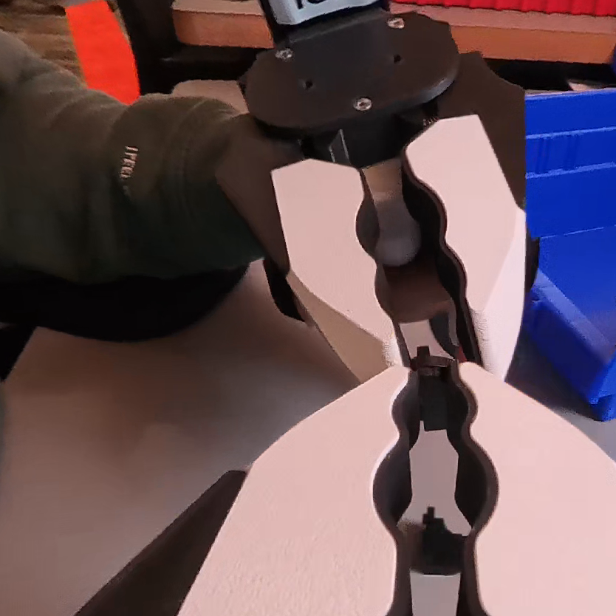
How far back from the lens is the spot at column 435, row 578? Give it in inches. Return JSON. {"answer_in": 9.1}
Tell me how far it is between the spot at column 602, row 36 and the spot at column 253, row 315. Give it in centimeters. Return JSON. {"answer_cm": 57.4}
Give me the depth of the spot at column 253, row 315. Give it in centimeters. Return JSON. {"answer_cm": 39.7}
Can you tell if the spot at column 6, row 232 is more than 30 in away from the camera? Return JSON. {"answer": false}
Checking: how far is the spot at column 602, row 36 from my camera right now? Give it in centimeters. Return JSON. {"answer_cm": 69.3}
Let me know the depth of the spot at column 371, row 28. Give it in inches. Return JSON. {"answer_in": 8.9}
